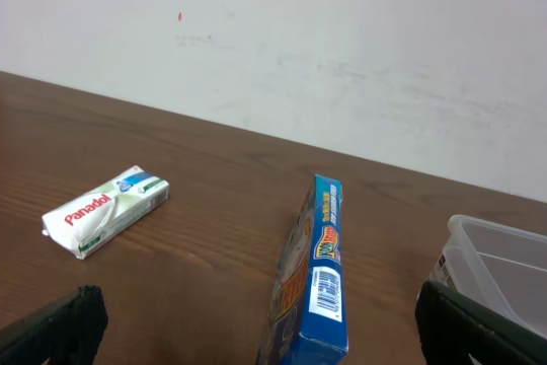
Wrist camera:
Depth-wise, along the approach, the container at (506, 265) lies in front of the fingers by 176mm.
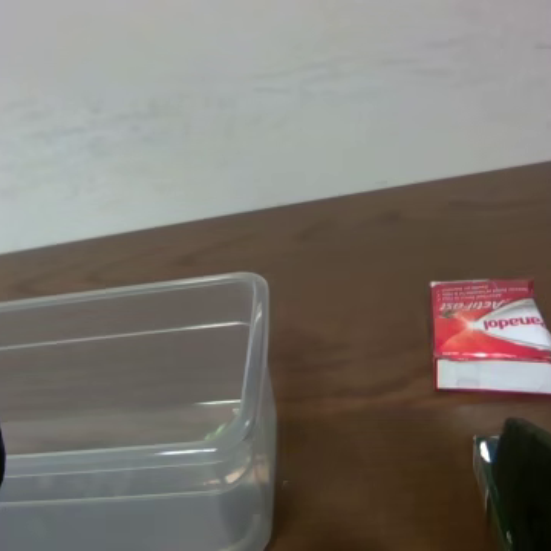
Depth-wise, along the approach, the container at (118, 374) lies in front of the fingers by 203mm.
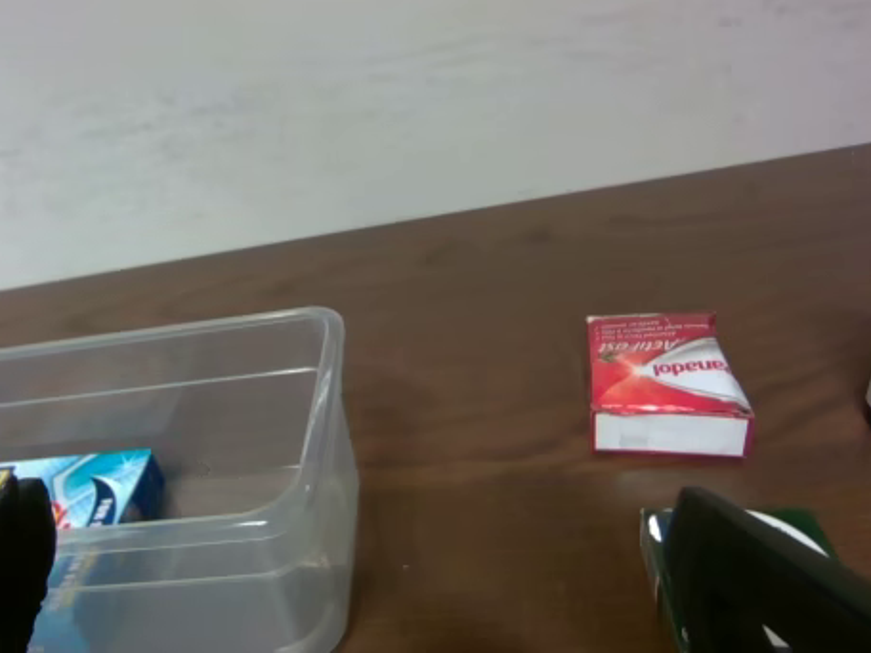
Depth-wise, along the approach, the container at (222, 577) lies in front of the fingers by 81mm.
